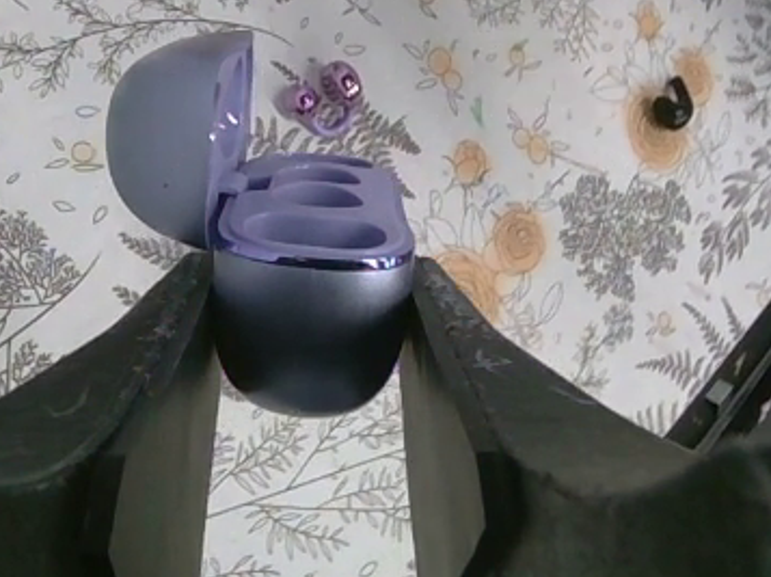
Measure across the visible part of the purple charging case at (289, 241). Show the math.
Actual size ≈ 5.4 cm
Edge pixels: (171, 43), (378, 390)
Apparent size = √((378 − 171)² + (390 − 43)²) = 404 px
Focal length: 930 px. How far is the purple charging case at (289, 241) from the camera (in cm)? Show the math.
Distance = focal length × actual size / apparent size = 930 × 5.4 / 404 = 12.4 cm
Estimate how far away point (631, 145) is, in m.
0.44
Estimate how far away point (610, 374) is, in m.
0.41
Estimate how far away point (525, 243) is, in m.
0.40
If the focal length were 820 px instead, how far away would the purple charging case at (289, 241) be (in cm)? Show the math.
Distance = focal length × actual size / apparent size = 820 × 5.4 / 404 = 11.0 cm
